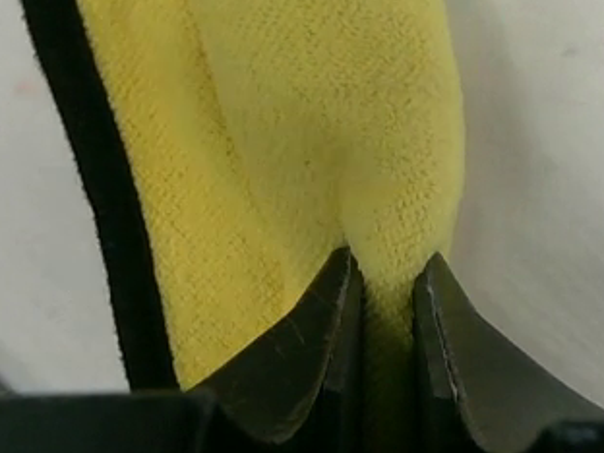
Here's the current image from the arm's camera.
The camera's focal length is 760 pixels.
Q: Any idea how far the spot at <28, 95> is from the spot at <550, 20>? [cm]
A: around 12.0 cm
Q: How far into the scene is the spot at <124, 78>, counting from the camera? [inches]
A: around 5.9 in
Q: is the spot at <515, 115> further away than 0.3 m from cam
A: nope
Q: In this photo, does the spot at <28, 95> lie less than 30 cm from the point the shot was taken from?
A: yep
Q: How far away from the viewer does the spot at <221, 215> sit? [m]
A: around 0.150 m
